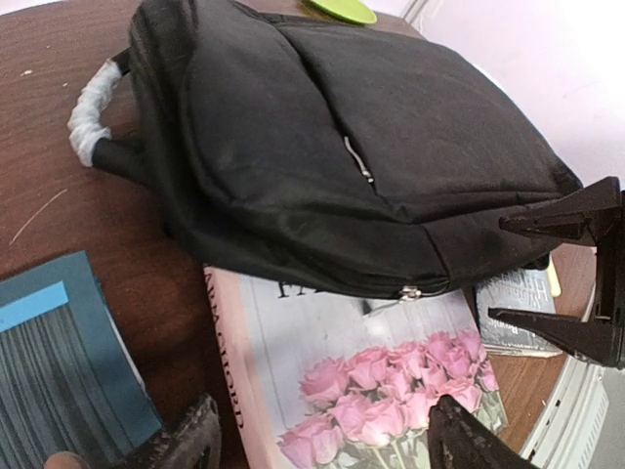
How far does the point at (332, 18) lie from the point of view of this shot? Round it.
46 centimetres
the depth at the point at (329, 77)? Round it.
21 centimetres
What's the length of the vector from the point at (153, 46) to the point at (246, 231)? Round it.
13 centimetres
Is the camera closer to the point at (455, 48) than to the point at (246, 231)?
No
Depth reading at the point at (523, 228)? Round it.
17 centimetres
